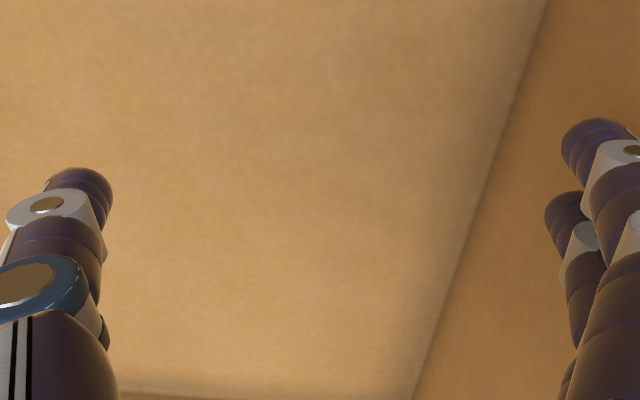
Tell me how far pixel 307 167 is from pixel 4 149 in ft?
0.63

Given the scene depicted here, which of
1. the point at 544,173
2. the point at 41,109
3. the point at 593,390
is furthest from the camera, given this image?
the point at 41,109

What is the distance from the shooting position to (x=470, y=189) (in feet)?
0.90

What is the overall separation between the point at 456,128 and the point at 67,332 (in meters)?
0.23

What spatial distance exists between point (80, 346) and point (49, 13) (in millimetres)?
225

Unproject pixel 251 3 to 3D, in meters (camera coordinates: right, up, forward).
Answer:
(-0.036, 0.102, 0.221)

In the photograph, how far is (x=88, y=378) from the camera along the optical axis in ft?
0.21

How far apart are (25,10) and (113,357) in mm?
277

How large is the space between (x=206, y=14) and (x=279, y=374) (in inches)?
11.55

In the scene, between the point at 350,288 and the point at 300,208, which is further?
the point at 350,288

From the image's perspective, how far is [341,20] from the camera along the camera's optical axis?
8.81 inches

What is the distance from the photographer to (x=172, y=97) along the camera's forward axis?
0.25 metres

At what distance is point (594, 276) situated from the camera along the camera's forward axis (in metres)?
0.10

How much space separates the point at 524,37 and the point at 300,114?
0.13m

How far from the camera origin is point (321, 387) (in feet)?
1.25

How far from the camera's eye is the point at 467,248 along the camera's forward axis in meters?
0.29

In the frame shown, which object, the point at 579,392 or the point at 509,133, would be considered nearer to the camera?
the point at 579,392

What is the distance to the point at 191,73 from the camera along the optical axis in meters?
0.24

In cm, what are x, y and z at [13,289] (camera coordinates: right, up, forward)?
(-5.6, -1.6, 7.7)

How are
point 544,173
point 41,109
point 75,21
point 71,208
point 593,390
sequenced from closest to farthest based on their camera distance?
point 593,390 < point 71,208 < point 544,173 < point 75,21 < point 41,109

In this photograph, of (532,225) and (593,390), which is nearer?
(593,390)

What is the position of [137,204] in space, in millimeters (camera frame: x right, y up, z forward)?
(-123, -3, 286)

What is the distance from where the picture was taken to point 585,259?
0.10m
